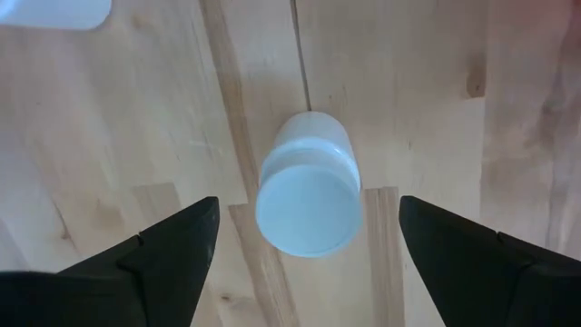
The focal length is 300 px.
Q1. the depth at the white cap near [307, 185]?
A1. 94 mm

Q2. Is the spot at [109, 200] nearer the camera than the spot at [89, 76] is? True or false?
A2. false

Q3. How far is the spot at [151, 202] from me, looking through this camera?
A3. 187 mm

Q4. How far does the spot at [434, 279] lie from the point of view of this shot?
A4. 87 mm

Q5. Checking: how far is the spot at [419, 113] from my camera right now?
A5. 151 mm

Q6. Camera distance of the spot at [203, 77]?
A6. 155 mm

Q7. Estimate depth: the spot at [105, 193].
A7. 188 mm

